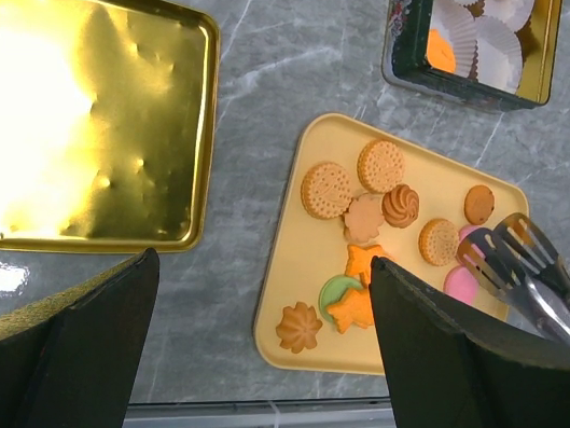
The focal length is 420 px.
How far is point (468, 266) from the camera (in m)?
0.364
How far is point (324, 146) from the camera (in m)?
0.367
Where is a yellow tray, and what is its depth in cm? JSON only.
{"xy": [77, 105], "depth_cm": 28.2}
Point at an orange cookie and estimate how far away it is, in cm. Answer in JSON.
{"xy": [380, 161], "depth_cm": 38.1}
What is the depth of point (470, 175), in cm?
44.5
